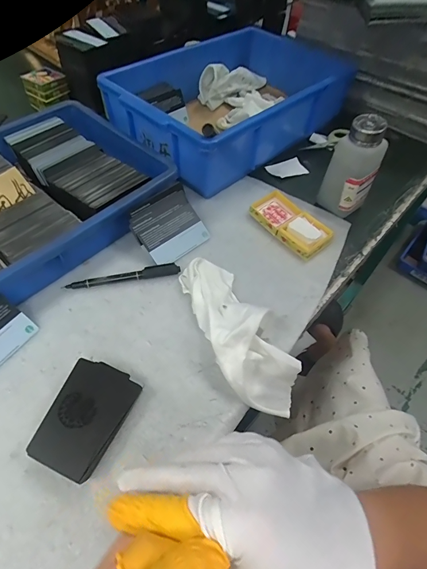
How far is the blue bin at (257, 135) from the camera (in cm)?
54.6
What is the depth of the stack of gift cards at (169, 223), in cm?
41.6
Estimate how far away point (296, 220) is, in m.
0.442
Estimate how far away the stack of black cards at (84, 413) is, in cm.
29.8
